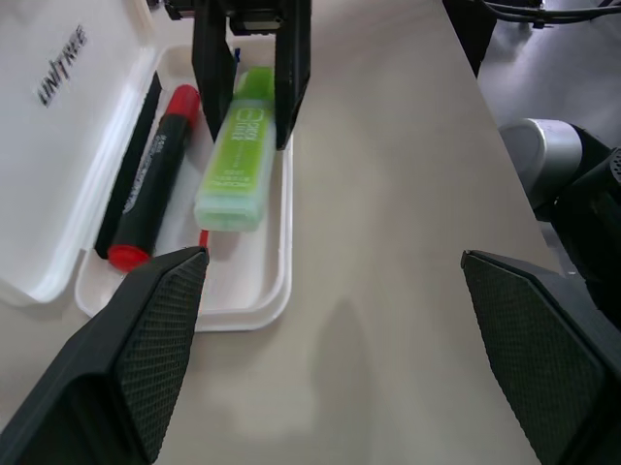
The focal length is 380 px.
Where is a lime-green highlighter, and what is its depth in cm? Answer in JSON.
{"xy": [231, 198], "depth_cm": 15.4}
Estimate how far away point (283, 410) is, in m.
0.13
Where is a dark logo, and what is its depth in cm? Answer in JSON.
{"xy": [56, 77], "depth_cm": 16.1}
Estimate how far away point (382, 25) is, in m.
0.28
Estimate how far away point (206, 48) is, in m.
0.17
